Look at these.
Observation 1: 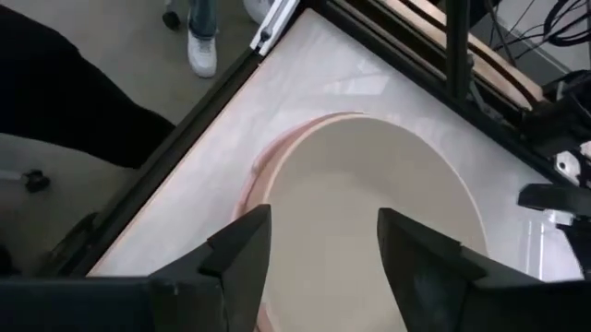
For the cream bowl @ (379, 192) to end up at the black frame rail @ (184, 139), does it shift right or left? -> left
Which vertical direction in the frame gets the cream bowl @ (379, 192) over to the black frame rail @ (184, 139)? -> up
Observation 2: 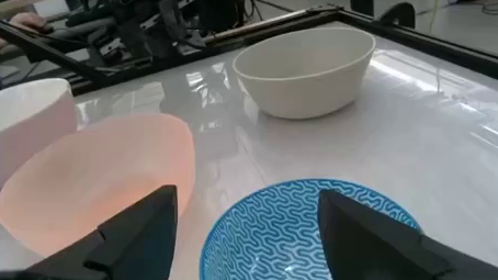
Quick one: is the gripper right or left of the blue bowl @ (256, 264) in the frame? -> left
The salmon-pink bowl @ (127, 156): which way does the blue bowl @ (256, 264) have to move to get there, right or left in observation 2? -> left
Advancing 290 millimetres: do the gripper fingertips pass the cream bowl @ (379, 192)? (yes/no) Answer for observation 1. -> Yes
